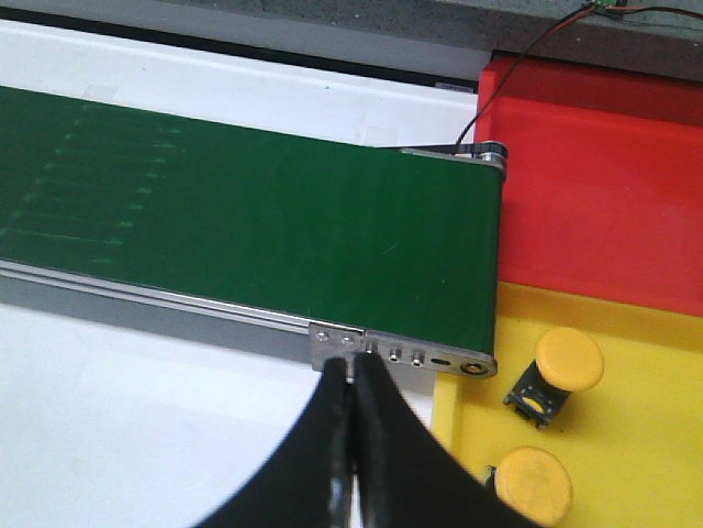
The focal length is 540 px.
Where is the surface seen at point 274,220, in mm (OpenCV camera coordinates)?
(-50, -21, 366)

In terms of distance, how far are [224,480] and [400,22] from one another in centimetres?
40.4

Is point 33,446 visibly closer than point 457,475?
No

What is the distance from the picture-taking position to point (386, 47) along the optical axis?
536 mm

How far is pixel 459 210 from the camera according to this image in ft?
1.230

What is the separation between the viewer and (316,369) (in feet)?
1.240

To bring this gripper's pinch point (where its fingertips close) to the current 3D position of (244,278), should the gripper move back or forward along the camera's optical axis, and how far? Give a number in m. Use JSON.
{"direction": "forward", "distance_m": 0.224}

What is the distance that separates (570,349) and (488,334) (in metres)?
0.046

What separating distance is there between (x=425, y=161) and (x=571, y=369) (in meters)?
0.176

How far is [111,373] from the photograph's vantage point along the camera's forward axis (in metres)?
0.377

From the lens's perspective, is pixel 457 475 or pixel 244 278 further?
pixel 244 278

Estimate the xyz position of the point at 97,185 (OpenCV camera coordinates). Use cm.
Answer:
(-17.4, -4.6, 37.9)

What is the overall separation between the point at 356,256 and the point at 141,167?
0.170 m

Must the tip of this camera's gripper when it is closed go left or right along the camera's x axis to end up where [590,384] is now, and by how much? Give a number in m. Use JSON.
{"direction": "right", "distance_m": 0.131}

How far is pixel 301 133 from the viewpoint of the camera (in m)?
0.510

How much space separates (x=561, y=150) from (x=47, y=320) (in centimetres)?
45.5

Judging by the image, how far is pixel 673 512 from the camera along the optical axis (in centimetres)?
33.5

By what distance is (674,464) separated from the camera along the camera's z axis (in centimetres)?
35.0

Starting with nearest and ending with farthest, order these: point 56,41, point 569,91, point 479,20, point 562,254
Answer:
1. point 562,254
2. point 479,20
3. point 569,91
4. point 56,41

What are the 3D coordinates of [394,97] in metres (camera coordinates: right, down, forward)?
(0.047, -0.154, 0.542)

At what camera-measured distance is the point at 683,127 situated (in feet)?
1.727

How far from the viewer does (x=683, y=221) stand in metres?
0.463

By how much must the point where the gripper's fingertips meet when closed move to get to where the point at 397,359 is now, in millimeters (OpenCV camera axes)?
(27, 33, 211)

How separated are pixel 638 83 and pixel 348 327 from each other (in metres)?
0.381

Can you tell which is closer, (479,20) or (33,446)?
(33,446)

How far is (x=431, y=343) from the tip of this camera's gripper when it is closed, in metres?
0.209

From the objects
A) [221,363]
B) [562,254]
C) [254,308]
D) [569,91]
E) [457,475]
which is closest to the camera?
[457,475]
